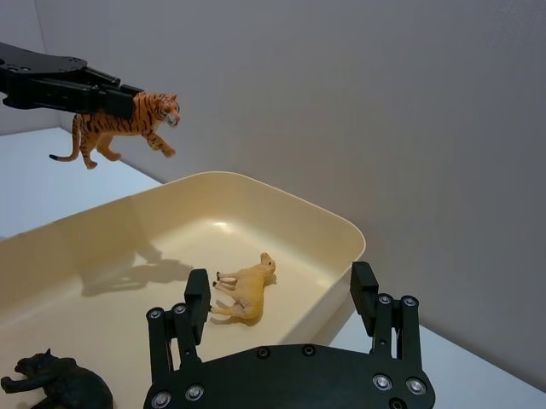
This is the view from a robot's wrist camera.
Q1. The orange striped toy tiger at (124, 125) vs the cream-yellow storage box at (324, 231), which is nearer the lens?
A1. orange striped toy tiger

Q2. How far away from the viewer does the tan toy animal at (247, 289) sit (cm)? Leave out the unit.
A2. 35.0

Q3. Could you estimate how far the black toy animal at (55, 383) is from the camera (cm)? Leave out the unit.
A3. 24.3

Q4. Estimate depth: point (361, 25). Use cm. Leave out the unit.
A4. 31.1

